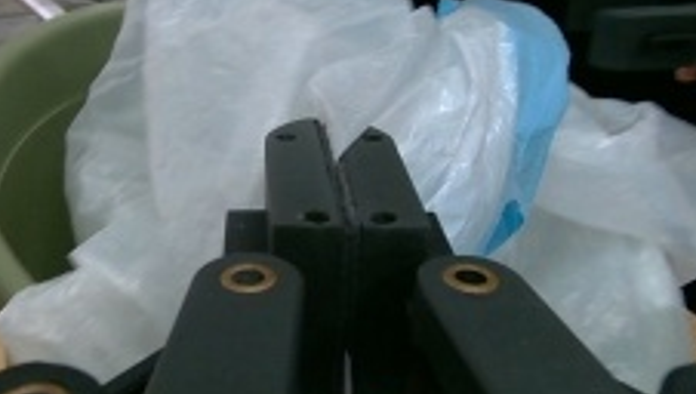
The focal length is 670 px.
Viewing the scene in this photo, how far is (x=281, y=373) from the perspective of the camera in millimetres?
61

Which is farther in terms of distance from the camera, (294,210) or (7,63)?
(7,63)

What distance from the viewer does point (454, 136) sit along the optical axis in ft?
0.501

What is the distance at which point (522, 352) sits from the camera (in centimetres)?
6.6

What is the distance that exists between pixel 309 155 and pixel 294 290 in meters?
0.038

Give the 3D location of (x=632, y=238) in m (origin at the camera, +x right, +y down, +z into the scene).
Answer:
(0.079, 0.012, 0.196)

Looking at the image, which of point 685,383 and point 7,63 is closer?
point 685,383

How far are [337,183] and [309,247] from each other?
0.056 feet

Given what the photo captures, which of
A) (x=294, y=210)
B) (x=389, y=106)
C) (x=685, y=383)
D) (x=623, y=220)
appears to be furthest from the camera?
(x=623, y=220)

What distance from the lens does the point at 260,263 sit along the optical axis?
7.7 centimetres

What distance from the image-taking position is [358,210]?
0.297 feet

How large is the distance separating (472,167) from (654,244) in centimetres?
7.8

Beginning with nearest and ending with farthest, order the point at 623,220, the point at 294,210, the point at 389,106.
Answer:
the point at 294,210
the point at 389,106
the point at 623,220

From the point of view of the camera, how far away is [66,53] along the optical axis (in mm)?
224

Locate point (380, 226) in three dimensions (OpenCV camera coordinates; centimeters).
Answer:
(0.4, 0.4, 8.6)

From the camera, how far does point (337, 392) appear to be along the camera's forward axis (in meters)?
0.092

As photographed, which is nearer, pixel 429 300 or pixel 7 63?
pixel 429 300

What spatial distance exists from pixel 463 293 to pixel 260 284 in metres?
0.022

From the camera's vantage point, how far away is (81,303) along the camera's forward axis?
0.433 feet

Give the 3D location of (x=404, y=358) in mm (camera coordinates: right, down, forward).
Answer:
(7, 22, 91)

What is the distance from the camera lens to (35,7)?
185.7 centimetres
